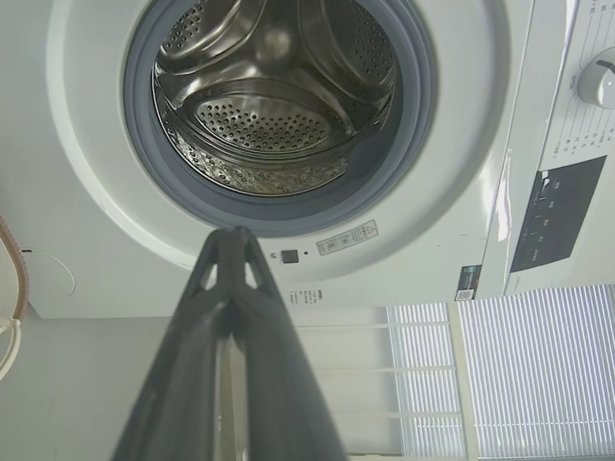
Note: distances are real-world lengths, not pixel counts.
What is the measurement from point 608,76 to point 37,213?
677mm

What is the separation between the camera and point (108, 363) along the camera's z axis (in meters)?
0.87

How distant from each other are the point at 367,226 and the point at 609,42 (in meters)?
0.30

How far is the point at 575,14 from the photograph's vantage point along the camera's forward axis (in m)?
0.39

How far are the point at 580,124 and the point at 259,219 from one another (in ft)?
1.24

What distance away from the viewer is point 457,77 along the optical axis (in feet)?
1.35

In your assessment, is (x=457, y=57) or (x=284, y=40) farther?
(x=284, y=40)

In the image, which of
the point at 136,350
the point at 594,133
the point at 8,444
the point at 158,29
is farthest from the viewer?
the point at 136,350

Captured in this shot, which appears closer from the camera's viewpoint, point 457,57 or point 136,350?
point 457,57

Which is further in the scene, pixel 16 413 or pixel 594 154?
pixel 16 413

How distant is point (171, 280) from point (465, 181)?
41.2 centimetres

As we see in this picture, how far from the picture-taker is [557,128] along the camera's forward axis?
17.94 inches

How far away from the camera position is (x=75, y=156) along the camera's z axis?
1.425ft

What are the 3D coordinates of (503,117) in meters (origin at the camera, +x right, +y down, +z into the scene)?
(0.201, -0.118, 0.436)

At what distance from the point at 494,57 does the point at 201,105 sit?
1.897 feet

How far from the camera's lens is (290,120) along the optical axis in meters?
0.83

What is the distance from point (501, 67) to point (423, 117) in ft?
0.27

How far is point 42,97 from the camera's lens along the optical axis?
38.3 cm

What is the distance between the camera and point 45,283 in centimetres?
56.4

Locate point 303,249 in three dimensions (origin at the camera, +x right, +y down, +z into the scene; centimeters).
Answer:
(-0.7, 2.7, 55.6)

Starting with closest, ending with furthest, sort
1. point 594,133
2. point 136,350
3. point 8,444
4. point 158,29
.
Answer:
point 158,29
point 594,133
point 8,444
point 136,350

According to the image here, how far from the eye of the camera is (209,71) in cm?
75.8

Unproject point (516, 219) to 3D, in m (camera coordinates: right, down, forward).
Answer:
(0.252, -0.014, 0.524)
